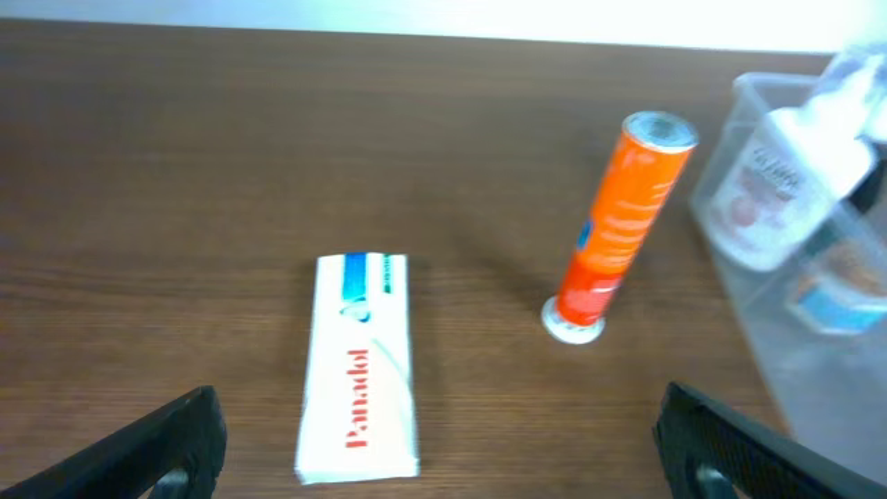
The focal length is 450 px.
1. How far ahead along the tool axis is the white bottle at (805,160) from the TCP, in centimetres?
It's 16.9 centimetres.
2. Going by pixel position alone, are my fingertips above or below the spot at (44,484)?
The fingertips appear above the spot at (44,484) in the photo.
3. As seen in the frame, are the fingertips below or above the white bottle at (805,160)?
The fingertips appear below the white bottle at (805,160) in the frame.
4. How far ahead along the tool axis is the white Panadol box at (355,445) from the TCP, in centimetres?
It's 6.8 centimetres.
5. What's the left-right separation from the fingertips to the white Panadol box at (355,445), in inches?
For the white Panadol box at (355,445): 1.5 inches left.
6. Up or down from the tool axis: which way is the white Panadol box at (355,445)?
For pointing at the white Panadol box at (355,445), the required vertical shift in gripper coordinates is down.
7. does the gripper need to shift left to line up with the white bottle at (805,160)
no
